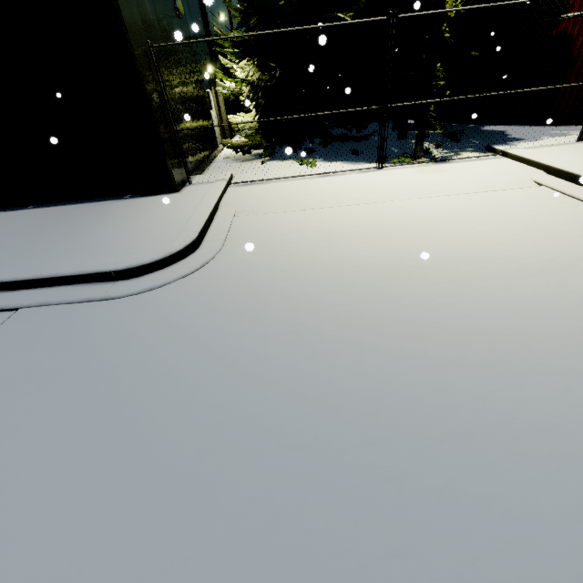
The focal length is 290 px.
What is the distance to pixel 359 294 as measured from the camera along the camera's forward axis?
3691mm

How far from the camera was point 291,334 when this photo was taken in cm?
324

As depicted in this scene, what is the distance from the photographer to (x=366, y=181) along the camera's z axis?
707 centimetres

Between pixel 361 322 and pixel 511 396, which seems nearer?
pixel 511 396

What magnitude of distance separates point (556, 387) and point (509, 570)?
1.50 metres

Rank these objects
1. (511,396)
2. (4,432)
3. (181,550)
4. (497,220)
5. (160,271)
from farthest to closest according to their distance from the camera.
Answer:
(497,220), (160,271), (4,432), (511,396), (181,550)

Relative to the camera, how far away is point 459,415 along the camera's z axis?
2324 mm

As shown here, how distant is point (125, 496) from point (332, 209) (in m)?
5.52

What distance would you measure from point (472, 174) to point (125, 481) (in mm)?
8269

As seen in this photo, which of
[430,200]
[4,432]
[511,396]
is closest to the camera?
[511,396]

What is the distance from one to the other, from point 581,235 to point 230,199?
6.48 meters

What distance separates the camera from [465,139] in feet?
32.1

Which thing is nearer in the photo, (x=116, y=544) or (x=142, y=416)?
(x=116, y=544)

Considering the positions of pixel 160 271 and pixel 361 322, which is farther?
pixel 160 271

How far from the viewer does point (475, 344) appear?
113 inches

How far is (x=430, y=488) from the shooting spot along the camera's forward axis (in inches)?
76.5

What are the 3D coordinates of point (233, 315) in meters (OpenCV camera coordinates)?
(-0.71, 0.30, 3.59)

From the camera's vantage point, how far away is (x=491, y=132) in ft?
33.8

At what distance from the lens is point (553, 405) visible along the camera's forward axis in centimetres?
231

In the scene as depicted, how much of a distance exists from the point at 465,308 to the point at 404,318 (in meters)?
0.74

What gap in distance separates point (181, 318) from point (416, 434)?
284 centimetres

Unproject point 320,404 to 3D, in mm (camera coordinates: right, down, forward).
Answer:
(247, 976, 2510)

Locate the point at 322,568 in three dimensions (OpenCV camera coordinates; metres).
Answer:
(0.18, 1.59, 1.67)
